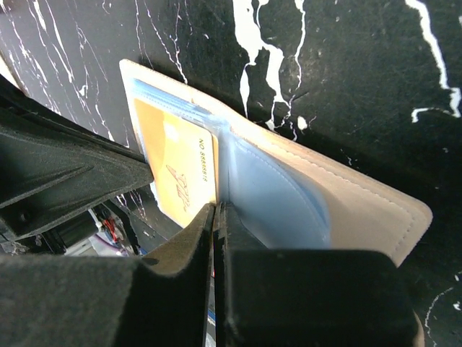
> How far from the tips of my gripper is the orange credit card?
38 millimeters.
